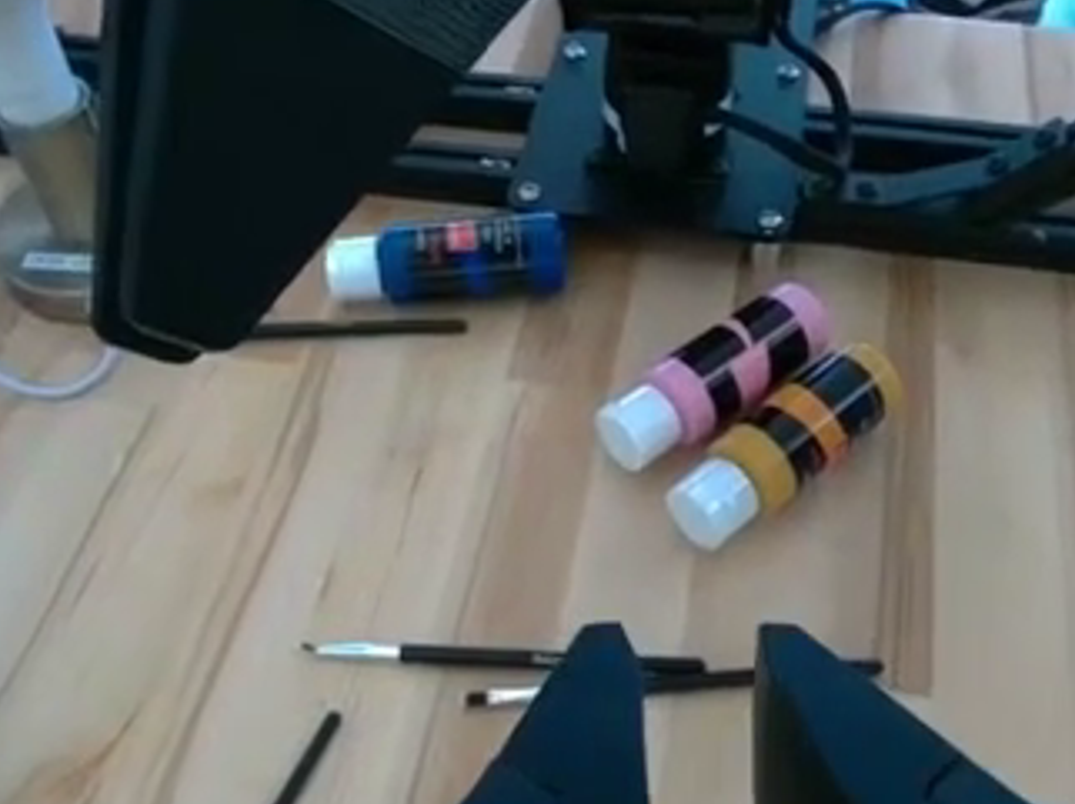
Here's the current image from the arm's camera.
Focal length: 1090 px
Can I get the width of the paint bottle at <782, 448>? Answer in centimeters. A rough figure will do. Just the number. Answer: 3
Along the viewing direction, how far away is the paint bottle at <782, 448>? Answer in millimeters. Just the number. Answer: 389
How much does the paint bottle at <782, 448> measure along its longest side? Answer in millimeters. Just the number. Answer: 104
